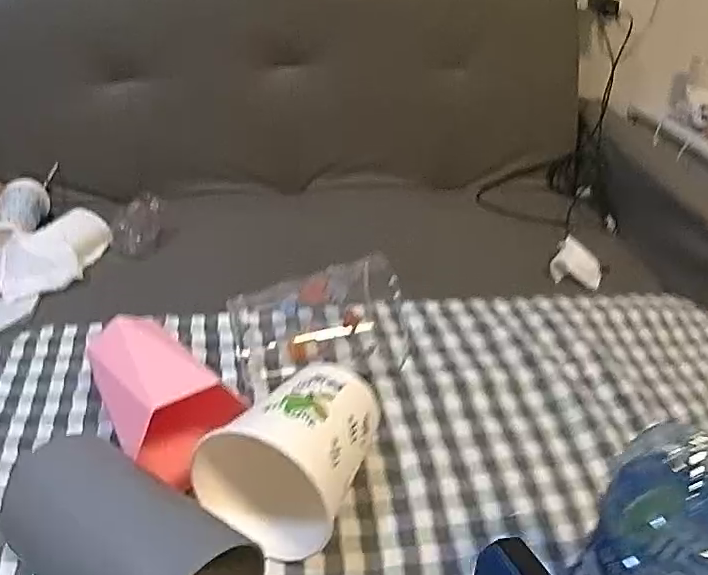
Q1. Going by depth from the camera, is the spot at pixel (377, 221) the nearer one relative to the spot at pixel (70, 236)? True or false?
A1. false

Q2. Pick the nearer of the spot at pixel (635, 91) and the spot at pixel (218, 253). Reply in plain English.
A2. Between the spot at pixel (635, 91) and the spot at pixel (218, 253), the one closer to the camera is the spot at pixel (218, 253).

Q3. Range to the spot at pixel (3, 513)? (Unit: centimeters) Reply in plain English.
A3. The spot at pixel (3, 513) appears at a camera distance of 21.5 cm.

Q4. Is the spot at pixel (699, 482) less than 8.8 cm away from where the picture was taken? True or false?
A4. false

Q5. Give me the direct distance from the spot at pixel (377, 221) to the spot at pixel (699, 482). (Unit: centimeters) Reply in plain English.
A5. The spot at pixel (699, 482) lies at a distance from the spot at pixel (377, 221) of about 86.9 cm.

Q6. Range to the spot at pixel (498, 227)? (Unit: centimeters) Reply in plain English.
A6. The camera sees the spot at pixel (498, 227) at a depth of 103.2 cm.

